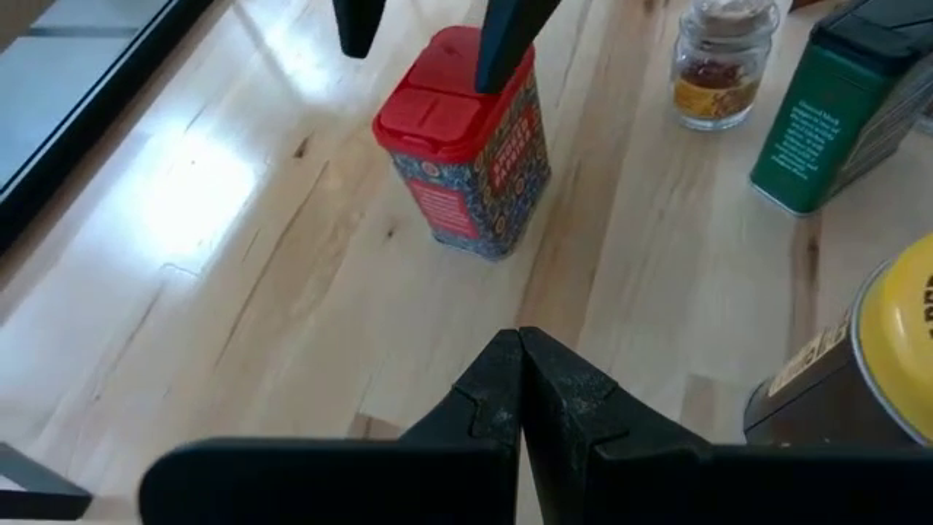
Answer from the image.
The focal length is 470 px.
The gripper's remaining advance to be level with the blue patterned smoked paprika tin seen at [461, 137] is 0.07 meters.
Taken left-right from the claw, the red lid is located 0.02 meters left.
The along-axis distance from the fingertips to the green tin seen at [860, 94] works out to 0.07 meters.
The sideways correction needed to align the end effector with the green tin seen at [860, 94] is 0.12 meters right.
In my own camera frame, to point at the blue patterned smoked paprika tin seen at [461, 137] I have to go up.
The forward distance from the fingertips along the gripper's pointing direction to the red lid is 0.08 meters.
To center on the blue patterned smoked paprika tin seen at [461, 137], the arm must translate left.
